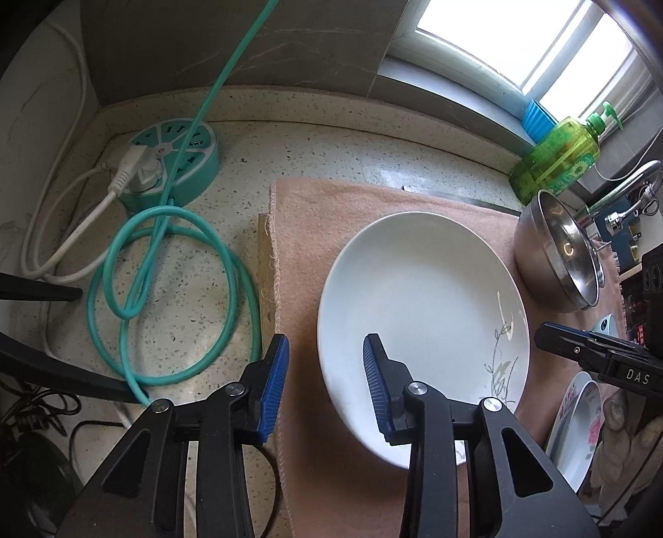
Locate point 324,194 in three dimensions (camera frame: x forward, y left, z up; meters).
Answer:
(0.195, 0.002, 0.064)

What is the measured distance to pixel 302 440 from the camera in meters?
0.124

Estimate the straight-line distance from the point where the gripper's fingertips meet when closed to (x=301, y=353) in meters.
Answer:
0.022

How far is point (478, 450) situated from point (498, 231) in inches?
10.55

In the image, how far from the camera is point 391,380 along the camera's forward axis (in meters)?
0.082

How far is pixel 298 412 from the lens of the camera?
0.129m

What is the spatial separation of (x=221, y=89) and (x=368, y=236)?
0.244m

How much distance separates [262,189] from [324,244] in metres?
0.100

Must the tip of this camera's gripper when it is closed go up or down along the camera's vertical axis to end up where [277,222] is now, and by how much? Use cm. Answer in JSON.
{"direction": "up", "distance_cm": 7.0}

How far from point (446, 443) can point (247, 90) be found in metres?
0.329

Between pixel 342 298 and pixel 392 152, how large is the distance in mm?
244

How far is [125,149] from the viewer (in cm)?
14.8

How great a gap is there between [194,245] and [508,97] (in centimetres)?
60.4

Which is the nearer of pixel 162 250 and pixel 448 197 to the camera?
pixel 162 250

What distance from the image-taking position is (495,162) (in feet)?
1.152

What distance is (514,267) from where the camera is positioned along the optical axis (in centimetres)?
22.9

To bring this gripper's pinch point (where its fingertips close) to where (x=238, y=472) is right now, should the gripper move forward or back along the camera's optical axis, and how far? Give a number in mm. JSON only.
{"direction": "back", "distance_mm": 84}

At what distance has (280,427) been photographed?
0.400 ft

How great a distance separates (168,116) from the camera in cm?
22.2

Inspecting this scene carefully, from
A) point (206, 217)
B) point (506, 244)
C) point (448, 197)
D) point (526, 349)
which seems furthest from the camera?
point (448, 197)

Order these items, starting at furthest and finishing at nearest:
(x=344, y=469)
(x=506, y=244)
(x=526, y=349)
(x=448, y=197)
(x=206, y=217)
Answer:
1. (x=448, y=197)
2. (x=506, y=244)
3. (x=206, y=217)
4. (x=526, y=349)
5. (x=344, y=469)

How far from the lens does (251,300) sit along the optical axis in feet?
0.594

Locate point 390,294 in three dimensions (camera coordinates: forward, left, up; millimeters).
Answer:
(173, -44, -14)

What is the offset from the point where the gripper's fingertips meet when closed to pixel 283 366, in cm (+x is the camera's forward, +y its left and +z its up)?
(-2.5, 1.9, -0.5)

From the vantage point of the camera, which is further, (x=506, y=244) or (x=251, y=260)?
(x=506, y=244)

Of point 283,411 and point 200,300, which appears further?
point 200,300

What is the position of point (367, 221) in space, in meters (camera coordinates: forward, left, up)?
(0.197, -0.032, 0.042)
